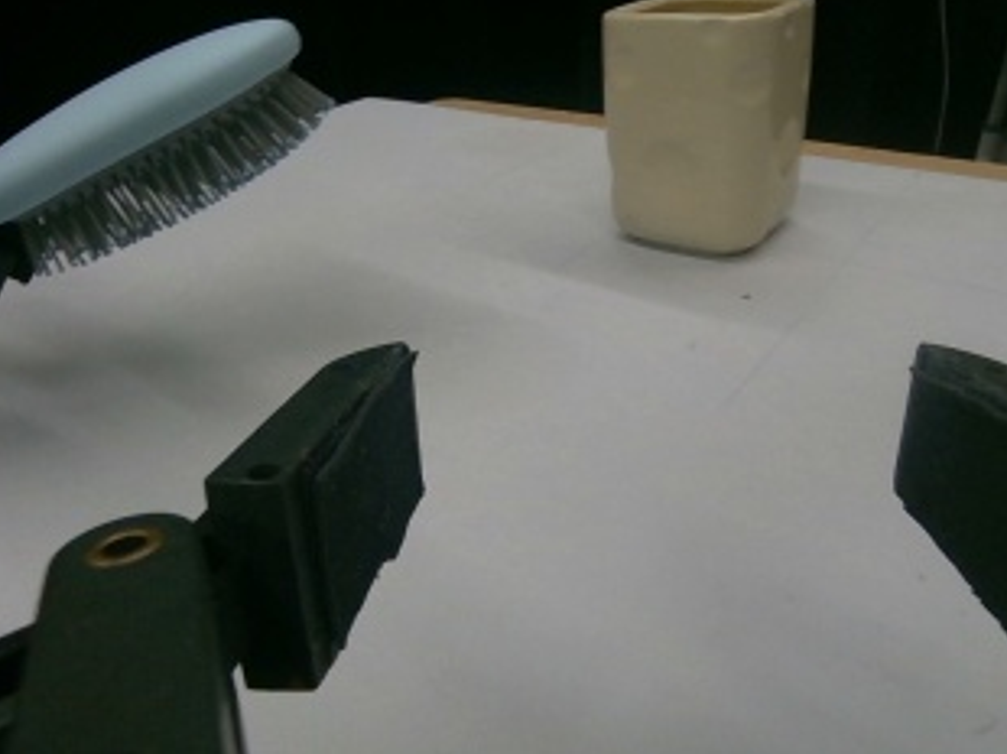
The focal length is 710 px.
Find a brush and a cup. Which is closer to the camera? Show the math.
Brush: at (190, 121), depth ≈ 22.0 cm
Cup: at (706, 50), depth ≈ 29.0 cm
Comparison: 22.0 < 29.0
Closer: brush
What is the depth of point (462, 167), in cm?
48.4
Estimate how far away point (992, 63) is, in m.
1.430
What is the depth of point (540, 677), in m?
0.164
